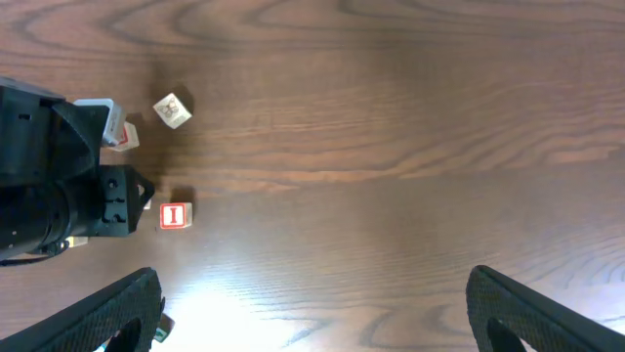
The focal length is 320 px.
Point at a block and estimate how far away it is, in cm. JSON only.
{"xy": [172, 111], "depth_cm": 40.1}
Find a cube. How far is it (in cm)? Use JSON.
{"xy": [129, 143], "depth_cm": 40.2}
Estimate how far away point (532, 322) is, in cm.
6.6
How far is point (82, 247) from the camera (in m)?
0.41
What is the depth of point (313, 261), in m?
0.43
